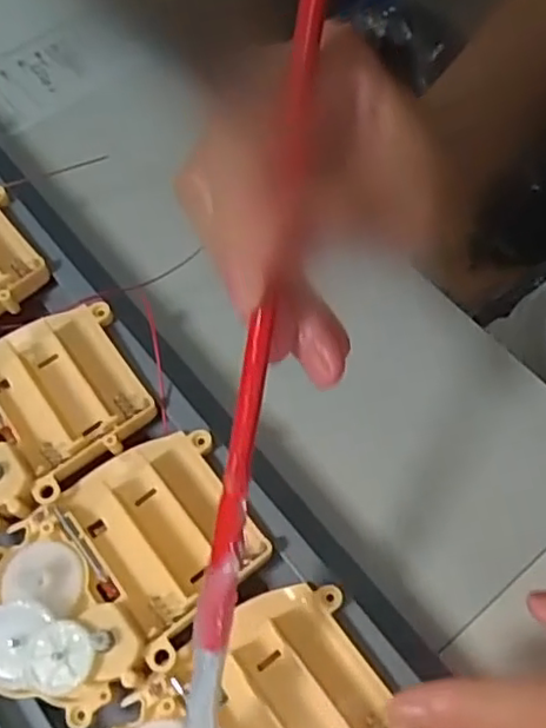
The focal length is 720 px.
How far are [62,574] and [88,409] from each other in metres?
0.07

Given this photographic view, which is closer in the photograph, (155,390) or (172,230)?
(155,390)

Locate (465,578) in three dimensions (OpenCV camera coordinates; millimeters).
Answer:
(77, 86, 284)

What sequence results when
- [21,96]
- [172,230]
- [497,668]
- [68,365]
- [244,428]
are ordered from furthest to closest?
[21,96], [172,230], [68,365], [497,668], [244,428]

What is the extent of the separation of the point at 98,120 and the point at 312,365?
0.27m

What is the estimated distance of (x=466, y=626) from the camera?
0.899ft

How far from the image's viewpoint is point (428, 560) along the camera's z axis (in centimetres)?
28.8

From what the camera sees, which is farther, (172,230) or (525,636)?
(172,230)

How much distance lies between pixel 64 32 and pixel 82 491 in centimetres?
30.7

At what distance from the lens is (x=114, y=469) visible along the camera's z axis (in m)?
0.28

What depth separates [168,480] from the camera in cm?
27.2

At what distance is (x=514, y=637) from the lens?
0.27 m

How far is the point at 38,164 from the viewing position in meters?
0.40

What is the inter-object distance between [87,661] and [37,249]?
176 mm

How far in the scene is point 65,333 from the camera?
30.1 centimetres

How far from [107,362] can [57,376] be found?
22 mm

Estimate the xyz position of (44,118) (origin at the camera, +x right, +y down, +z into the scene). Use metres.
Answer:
(-0.127, -0.136, 0.411)

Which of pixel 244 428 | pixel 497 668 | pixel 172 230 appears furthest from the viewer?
pixel 172 230

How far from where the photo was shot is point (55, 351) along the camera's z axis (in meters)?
0.30

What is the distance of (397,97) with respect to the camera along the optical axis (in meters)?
0.20

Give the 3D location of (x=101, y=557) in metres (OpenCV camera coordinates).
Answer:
(-0.061, 0.069, 0.258)

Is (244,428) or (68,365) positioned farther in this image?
(68,365)
